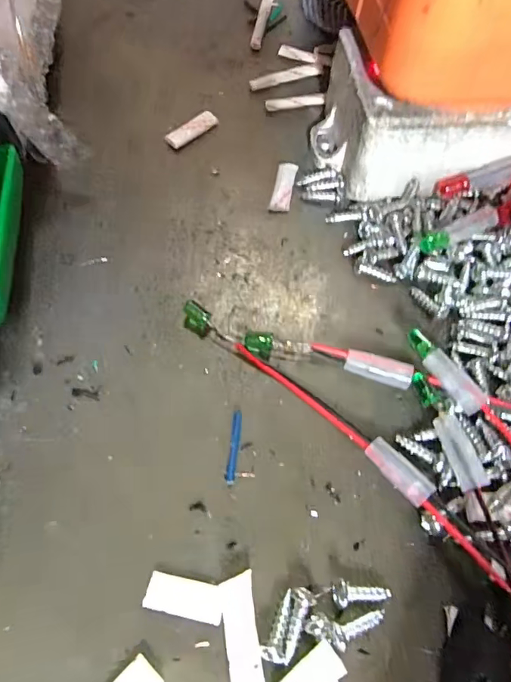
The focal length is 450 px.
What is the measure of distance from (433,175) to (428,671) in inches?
5.43

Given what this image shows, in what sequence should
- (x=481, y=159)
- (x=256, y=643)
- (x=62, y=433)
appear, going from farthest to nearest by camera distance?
(x=481, y=159)
(x=62, y=433)
(x=256, y=643)

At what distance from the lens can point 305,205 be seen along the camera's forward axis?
0.515ft

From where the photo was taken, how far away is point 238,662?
9.8 cm

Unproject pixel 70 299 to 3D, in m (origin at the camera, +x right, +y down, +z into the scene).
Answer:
(-0.057, -0.013, 0.138)

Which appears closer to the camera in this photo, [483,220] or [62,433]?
[62,433]

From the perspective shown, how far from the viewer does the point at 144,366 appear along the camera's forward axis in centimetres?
13.0

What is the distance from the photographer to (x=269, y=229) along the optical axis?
0.153 meters

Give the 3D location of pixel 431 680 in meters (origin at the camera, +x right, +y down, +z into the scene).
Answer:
(0.040, 0.077, 0.101)

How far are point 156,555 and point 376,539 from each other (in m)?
0.055

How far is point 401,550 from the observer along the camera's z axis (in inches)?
4.40

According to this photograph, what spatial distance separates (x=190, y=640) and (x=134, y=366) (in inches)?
2.74

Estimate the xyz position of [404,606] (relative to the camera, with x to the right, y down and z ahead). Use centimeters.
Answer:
(3.6, 6.3, 10.7)

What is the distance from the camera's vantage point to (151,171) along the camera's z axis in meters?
0.163

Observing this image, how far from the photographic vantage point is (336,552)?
111 millimetres

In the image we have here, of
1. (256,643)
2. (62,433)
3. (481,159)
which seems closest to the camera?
(256,643)

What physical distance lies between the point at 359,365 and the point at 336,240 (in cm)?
4.7

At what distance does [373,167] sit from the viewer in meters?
0.142

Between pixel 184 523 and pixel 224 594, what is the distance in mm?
19

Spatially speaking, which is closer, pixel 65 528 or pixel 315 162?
pixel 65 528

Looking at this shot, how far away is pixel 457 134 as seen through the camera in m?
0.134

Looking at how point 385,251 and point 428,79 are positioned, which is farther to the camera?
point 385,251

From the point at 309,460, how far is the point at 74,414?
2.57 inches
